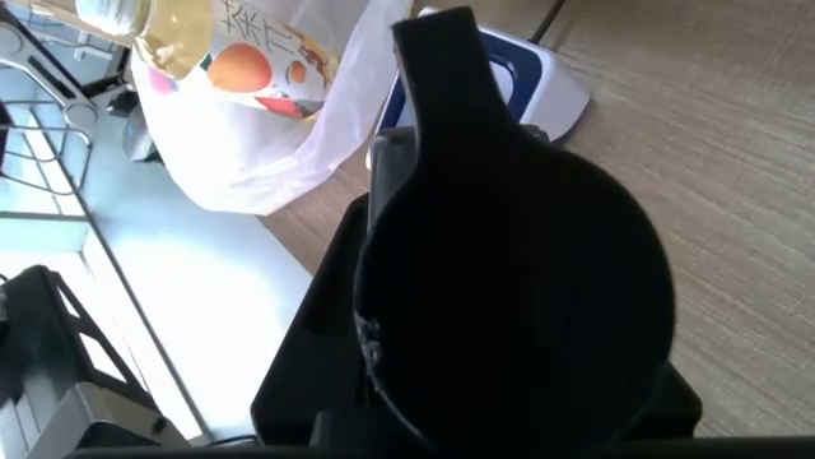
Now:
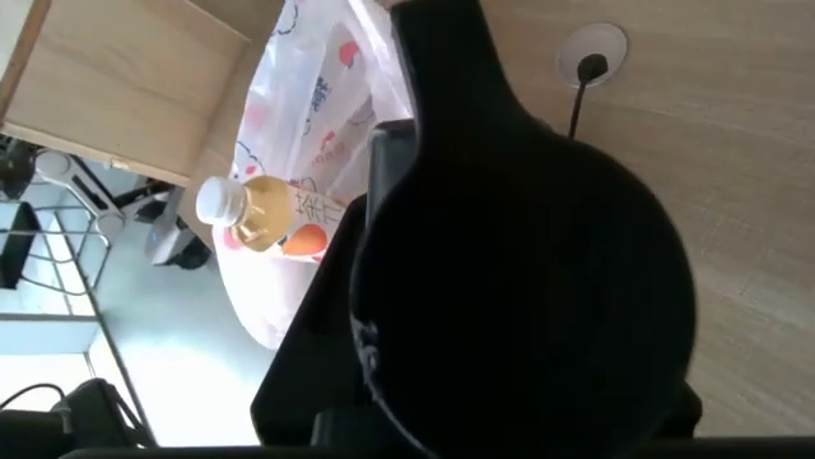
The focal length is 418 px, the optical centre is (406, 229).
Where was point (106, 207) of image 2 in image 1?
[73, 96]
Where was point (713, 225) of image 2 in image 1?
[786, 25]
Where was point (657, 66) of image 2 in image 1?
out of view
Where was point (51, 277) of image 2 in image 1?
[36, 176]
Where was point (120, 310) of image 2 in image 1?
[109, 210]
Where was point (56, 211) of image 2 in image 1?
[31, 105]
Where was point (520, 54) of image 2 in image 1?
out of view
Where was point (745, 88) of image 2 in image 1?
out of view
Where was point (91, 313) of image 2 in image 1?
[80, 213]
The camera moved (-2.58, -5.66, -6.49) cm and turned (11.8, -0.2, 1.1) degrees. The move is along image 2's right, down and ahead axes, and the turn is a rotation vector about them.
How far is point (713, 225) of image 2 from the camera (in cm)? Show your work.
Match in image 1: (786, 25)
Lens distortion: small
Corrected for the turn = (786, 25) rotated by (-11.8, 0.2, -1.1) degrees = (757, 116)
Disparity in y = 116 − 225 = -109 px
Pixels from centre = 116 − 229 = -113 px
Depth = (focal length × move down − pixels from centre × move ahead) ÷ disparity = (418 × (-5.66) − (-113) × (-6.49)) ÷ (-109) = (-2365.88 − 733.37) ÷ (-109) = -3099.25 ÷ (-109) = 28.4 cm
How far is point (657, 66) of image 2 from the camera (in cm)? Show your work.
Match in image 1: out of view, so can't triangulate
Depth ≈ 32.7 cm
